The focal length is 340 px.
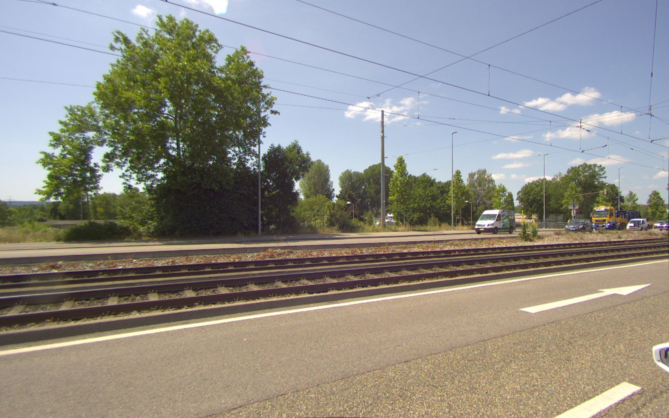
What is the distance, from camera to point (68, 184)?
21.4 metres

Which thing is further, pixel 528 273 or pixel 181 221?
pixel 181 221

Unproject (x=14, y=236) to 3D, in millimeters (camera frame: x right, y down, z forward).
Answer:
(-17976, 1330, 19144)

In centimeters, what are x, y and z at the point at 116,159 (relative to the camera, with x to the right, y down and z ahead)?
(-1458, -331, 2270)

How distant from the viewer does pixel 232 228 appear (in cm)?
2593

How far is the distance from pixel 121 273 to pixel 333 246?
801cm

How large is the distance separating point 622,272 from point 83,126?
87.0ft

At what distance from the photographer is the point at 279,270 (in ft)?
29.8

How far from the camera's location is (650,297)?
6.26 meters

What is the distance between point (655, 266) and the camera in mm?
9936

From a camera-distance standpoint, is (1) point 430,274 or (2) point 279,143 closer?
(1) point 430,274

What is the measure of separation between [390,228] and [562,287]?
28.6 metres

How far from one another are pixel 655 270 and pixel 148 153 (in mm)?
25288

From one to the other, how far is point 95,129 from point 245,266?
18.0m

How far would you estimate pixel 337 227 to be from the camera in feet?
103

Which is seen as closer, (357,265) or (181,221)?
(357,265)

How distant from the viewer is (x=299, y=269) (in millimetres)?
9329

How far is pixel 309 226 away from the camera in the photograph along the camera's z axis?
30225 millimetres

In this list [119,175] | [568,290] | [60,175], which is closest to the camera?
[568,290]

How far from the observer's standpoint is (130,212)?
28.0 m

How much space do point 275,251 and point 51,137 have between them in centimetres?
1786

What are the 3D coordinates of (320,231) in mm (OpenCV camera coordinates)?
(-1445, 1594, 29173)

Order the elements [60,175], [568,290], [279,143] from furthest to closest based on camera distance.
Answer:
1. [279,143]
2. [60,175]
3. [568,290]
